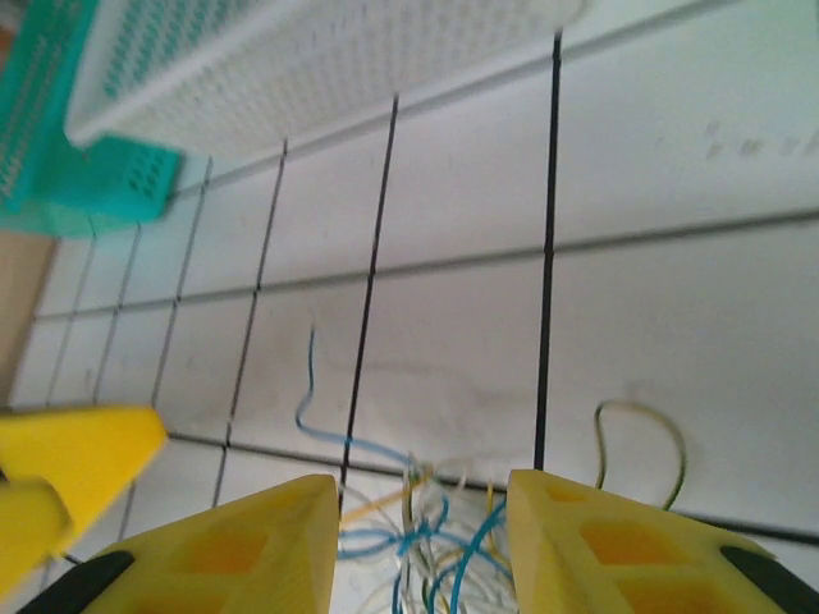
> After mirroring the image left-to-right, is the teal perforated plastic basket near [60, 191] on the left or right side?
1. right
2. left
1. right
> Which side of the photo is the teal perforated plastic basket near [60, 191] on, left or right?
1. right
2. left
2. left
